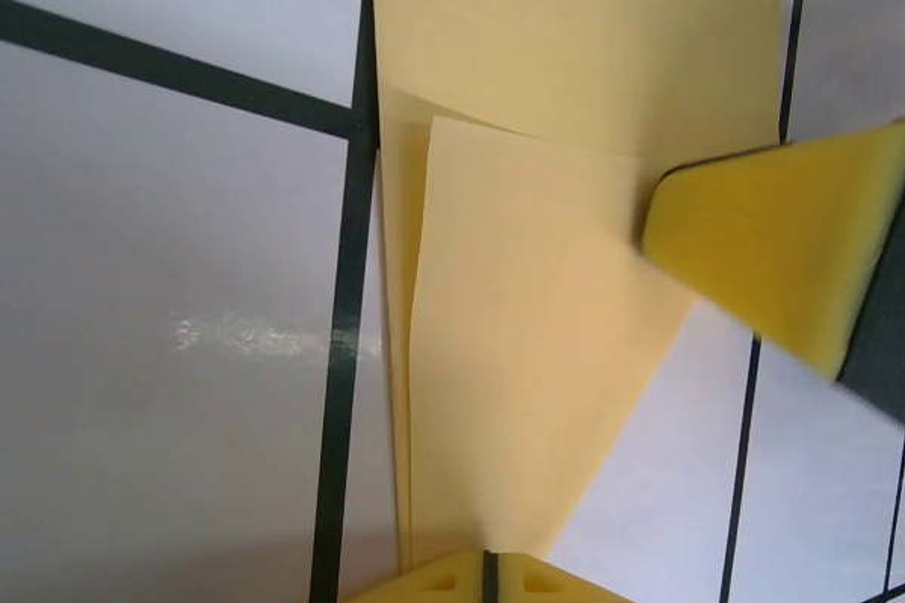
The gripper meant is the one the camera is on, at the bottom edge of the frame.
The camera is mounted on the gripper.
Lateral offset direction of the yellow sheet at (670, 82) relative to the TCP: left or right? right
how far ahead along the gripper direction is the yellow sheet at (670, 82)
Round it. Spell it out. five centimetres
